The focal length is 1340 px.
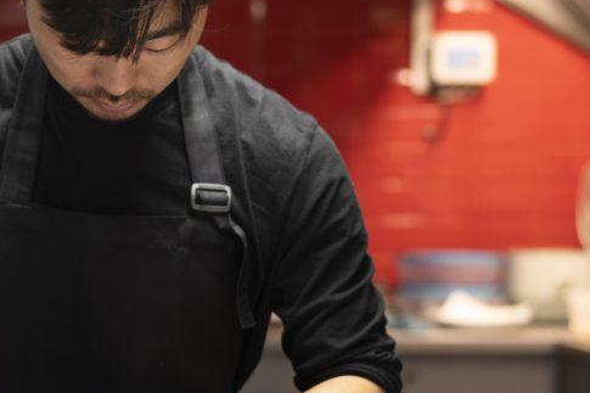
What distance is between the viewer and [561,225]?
527 cm

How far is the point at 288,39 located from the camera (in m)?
5.15

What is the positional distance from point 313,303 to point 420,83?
131 inches

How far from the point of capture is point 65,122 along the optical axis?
6.35 ft

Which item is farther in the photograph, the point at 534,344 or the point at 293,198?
the point at 534,344

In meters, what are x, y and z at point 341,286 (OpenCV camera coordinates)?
(0.07, 0.13, 1.93)

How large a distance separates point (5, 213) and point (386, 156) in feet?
11.2

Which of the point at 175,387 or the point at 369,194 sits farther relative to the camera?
the point at 369,194

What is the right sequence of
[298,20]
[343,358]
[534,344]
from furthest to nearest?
[298,20], [534,344], [343,358]

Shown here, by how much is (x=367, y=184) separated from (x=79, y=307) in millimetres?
3322

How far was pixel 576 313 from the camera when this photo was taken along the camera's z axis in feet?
14.6

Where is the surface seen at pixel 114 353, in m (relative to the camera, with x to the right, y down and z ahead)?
(-0.26, 0.22, 1.90)

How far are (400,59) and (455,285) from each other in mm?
927

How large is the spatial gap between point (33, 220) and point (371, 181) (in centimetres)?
336

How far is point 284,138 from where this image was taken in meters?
1.98

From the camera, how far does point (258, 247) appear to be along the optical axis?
6.37ft

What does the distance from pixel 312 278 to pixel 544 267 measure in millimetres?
3088

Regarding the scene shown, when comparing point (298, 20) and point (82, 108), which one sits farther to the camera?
point (298, 20)

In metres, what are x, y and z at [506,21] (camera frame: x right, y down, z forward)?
(0.80, -0.66, 5.23)

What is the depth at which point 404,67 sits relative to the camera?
17.1 ft

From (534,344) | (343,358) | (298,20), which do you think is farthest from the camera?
(298,20)

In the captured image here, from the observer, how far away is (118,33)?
1.59m

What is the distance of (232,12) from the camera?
5085 mm
